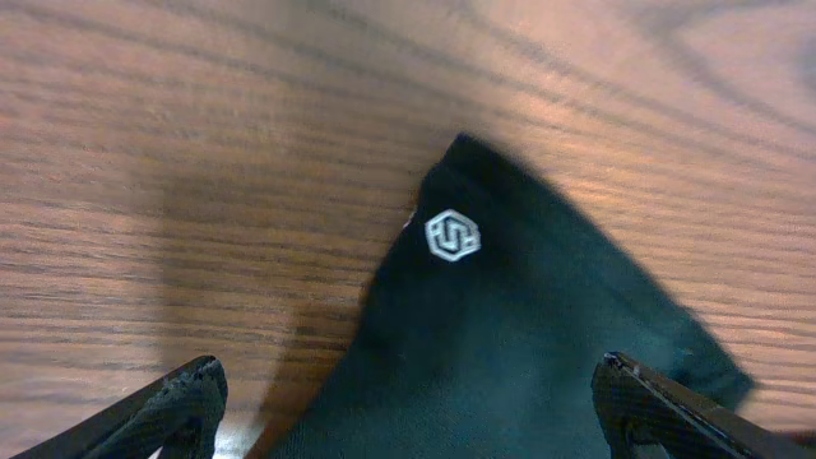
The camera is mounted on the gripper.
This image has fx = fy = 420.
Would you mind estimating how wide the white logo is? Tell me briefly. -> The white logo measures 2.0 cm across.
